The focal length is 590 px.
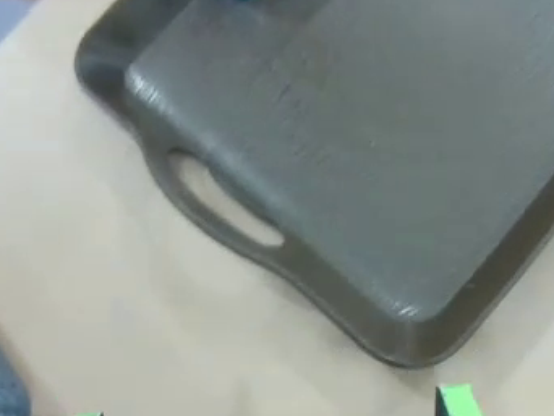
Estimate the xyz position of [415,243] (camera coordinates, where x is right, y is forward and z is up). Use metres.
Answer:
(0.072, 0.300, -0.018)

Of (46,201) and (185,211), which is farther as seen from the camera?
(46,201)

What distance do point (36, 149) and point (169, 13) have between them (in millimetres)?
128

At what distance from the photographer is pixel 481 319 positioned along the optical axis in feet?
0.845

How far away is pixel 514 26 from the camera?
0.320 metres

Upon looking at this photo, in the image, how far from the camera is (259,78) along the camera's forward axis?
0.346 metres

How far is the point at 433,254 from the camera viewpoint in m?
0.296

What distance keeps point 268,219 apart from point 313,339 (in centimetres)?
6.9

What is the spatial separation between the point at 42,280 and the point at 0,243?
1.81 inches

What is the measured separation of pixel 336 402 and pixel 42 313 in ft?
0.614

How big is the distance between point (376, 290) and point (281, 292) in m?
0.051

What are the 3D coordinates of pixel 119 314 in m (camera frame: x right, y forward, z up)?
(-0.091, 0.329, -0.062)

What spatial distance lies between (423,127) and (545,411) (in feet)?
0.537

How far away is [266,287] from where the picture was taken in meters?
0.315

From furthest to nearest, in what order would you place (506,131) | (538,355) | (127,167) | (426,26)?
(127,167)
(426,26)
(506,131)
(538,355)

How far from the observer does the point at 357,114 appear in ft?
1.071

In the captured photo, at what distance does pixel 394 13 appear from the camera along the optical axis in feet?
1.110

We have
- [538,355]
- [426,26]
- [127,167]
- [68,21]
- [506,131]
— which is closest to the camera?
[538,355]

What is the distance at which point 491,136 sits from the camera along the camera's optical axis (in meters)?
0.306

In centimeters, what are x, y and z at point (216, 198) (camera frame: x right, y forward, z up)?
(-3.4, 33.1, 0.6)

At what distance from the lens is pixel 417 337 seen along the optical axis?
27.7cm

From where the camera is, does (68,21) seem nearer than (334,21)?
No

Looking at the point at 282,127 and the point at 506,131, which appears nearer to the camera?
the point at 506,131
